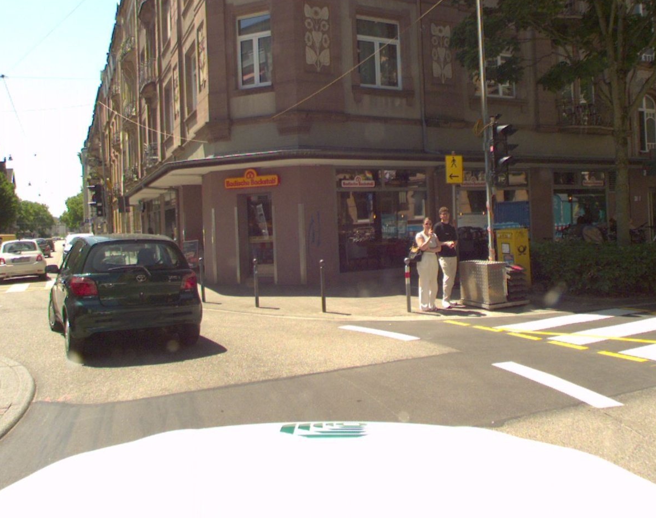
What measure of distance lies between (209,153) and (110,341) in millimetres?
9454

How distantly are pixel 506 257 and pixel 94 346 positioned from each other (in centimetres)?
820

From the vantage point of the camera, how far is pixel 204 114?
14.9 metres

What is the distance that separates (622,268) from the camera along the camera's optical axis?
10.4 metres

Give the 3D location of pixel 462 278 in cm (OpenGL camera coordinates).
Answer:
(259, -35, -1054)

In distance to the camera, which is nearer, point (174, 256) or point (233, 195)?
point (174, 256)

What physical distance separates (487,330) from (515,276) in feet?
11.7

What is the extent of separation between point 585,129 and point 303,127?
9967 mm

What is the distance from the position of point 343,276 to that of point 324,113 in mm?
4262

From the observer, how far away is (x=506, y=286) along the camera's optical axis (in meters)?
10.1

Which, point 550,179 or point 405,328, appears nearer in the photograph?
point 405,328

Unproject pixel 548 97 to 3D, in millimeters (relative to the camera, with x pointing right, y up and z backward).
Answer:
(7116, 5174, -17220)

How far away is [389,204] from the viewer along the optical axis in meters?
25.2

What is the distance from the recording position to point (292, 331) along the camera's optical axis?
8.04 meters

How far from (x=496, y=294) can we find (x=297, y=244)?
5460 millimetres

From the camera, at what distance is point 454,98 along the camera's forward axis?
1558cm

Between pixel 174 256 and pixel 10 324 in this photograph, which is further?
pixel 10 324

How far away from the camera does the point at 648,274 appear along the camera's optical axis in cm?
1060

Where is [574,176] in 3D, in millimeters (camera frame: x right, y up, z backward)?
(8121, 2741, -17816)

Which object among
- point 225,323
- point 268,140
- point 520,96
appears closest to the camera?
point 225,323

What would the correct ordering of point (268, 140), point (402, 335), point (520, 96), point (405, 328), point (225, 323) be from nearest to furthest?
point (402, 335) → point (405, 328) → point (225, 323) → point (268, 140) → point (520, 96)

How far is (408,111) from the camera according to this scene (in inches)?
595

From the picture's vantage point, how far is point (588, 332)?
7.65m
